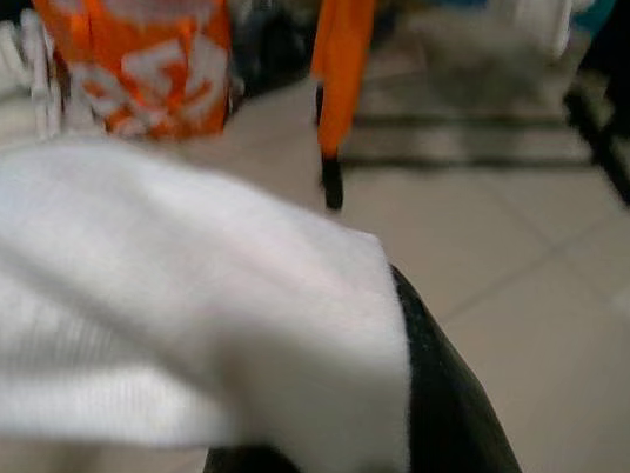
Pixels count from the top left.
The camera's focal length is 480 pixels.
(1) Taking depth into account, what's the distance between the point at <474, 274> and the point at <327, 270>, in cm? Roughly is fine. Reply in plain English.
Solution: Straight line: 89 cm.
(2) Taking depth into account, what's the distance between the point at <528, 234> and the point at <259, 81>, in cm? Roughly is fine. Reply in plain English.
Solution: Straight line: 67 cm.
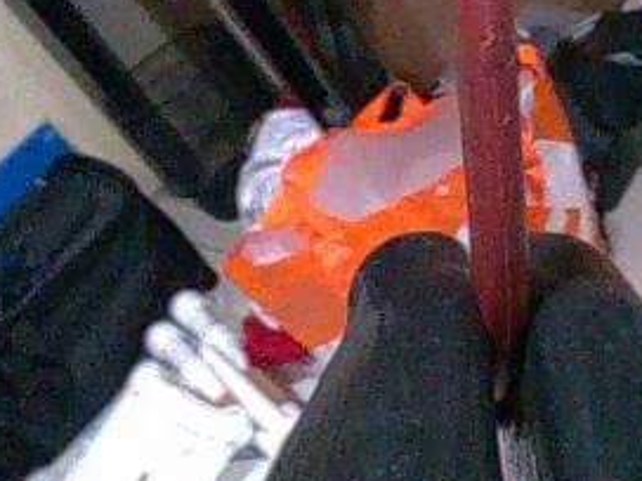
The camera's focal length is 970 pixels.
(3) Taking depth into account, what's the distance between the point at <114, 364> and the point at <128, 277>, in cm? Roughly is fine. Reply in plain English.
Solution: Straight line: 11 cm.
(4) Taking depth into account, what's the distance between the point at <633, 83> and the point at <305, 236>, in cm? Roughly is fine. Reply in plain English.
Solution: Straight line: 45 cm.
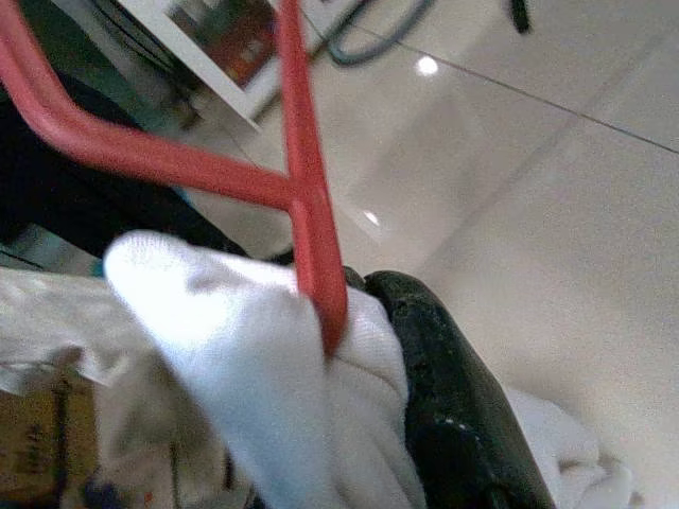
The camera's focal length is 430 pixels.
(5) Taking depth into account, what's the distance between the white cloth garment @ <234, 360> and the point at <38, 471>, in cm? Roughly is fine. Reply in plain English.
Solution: Straight line: 117 cm.
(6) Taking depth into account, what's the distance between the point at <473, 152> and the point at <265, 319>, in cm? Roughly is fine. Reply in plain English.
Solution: Straight line: 87 cm.
